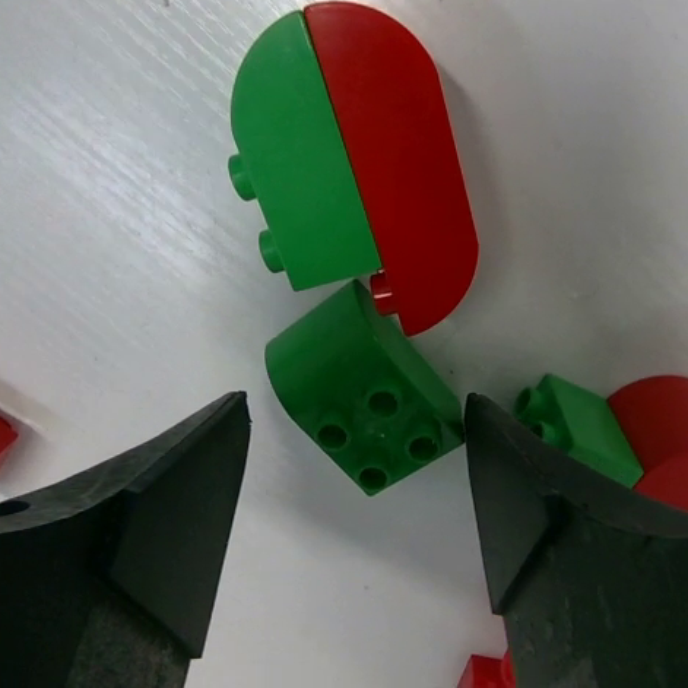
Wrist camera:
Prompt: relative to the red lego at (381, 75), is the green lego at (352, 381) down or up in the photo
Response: down

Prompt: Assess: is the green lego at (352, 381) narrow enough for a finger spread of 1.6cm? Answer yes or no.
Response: no

